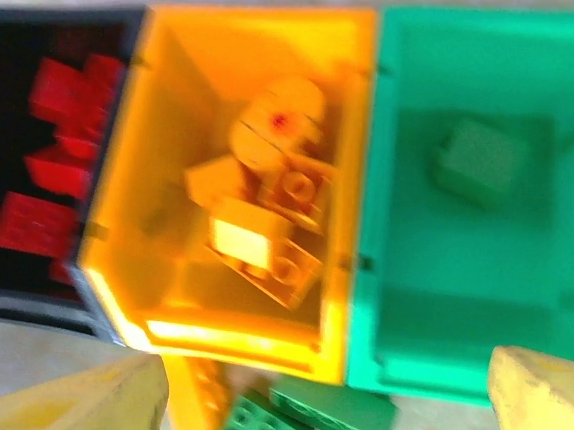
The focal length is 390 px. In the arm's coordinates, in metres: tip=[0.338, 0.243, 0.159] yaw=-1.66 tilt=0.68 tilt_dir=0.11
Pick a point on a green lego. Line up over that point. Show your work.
Green lego: at (358, 417)
Where the gripper would land: (356, 341)
Gap right in the picture ≈ -0.003 m
Gap up in the picture ≈ -0.039 m
Picture right, in the arm's axes = (cos(yaw), sin(yaw)) = (cos(-1.66), sin(-1.66)) = (-0.089, -0.996)
Picture up, in the arm's axes = (-sin(yaw), cos(yaw)) = (0.996, -0.089)
Move = gap right × picture right + gap up × picture up = -0.003 × (-0.089, -0.996) + (-0.039) × (0.996, -0.089) = (-0.039, 0.006) m
Goal = tip + move = (0.338, 0.243) + (-0.039, 0.006) = (0.299, 0.249) m
Distance to move = √((-0.039)² + 0.006²) = 0.039 m
Lined up already (within 0.02 m)? 0.039 ≥ 0.02, so no
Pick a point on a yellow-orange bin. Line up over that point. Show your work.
Yellow-orange bin: at (171, 297)
Where the gripper would land: (356, 341)
Gap right in the picture ≈ -0.114 m
Gap up in the picture ≈ 0.023 m
Picture right, in the arm's axes = (cos(yaw), sin(yaw)) = (cos(-1.66), sin(-1.66)) = (-0.089, -0.996)
Picture up, in the arm's axes = (-sin(yaw), cos(yaw)) = (0.996, -0.089)
Move = gap right × picture right + gap up × picture up = -0.114 × (-0.089, -0.996) + 0.023 × (0.996, -0.089) = (0.033, 0.111) m
Goal = tip + move = (0.338, 0.243) + (0.033, 0.111) = (0.371, 0.354) m
Distance to move = √(0.033² + 0.111²) = 0.116 m
Lined up already (within 0.02 m)? 0.116 ≥ 0.02, so no
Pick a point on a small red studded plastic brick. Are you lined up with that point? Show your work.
Small red studded plastic brick: at (35, 226)
Where the gripper would land: (356, 341)
Gap right in the picture ≈ -0.190 m
Gap up in the picture ≈ 0.066 m
Picture right, in the arm's axes = (cos(yaw), sin(yaw)) = (cos(-1.66), sin(-1.66)) = (-0.089, -0.996)
Picture up, in the arm's axes = (-sin(yaw), cos(yaw)) = (0.996, -0.089)
Move = gap right × picture right + gap up × picture up = -0.190 × (-0.089, -0.996) + 0.066 × (0.996, -0.089) = (0.083, 0.183) m
Goal = tip + move = (0.338, 0.243) + (0.083, 0.183) = (0.421, 0.426) m
Distance to move = √(0.083² + 0.183²) = 0.201 m
Lined up (within 0.02 m)? 0.201 ≥ 0.02, so no
